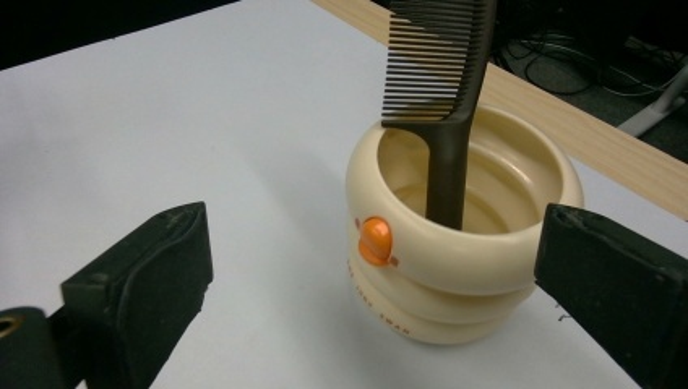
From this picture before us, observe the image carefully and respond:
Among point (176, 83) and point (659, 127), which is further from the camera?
point (659, 127)

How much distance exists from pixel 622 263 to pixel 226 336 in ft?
0.634

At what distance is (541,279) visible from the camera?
9.0 cm

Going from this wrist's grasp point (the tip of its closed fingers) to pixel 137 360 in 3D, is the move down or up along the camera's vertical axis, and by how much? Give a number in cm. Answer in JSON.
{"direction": "down", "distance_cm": 2.2}

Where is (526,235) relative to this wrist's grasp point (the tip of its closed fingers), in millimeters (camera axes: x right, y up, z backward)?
(59, -9, -17)

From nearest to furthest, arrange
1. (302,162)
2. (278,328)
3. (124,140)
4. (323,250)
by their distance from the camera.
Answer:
1. (278,328)
2. (323,250)
3. (302,162)
4. (124,140)

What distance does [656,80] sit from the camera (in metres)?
1.430

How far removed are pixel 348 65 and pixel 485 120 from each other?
0.238 metres

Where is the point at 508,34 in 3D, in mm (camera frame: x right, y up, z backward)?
(759, 732, -1610)

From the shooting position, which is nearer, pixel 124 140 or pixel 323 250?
pixel 323 250

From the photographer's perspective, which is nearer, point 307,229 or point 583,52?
point 307,229

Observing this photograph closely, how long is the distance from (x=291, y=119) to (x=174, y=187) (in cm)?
11.6

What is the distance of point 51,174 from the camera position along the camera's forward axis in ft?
0.939

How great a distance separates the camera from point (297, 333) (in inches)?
7.96

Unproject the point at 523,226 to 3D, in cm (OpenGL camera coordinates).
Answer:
(9.1, -1.6, -17.8)

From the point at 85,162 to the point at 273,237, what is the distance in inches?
7.26

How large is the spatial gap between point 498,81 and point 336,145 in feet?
0.704

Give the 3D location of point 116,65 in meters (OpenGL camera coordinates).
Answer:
(-0.251, 0.142, -0.386)

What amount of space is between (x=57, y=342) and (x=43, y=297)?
0.226 metres

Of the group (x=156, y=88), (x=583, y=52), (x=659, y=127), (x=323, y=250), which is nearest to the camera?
(x=323, y=250)

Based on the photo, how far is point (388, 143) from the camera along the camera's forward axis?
0.167 m

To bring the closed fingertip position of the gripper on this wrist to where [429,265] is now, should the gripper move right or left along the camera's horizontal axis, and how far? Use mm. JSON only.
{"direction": "right", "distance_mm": 23}

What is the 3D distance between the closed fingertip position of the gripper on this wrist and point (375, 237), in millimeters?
28

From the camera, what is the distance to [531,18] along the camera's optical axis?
1.625m

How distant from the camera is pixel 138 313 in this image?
6.0cm

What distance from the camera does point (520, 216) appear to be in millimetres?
181

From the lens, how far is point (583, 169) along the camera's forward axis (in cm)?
27.6
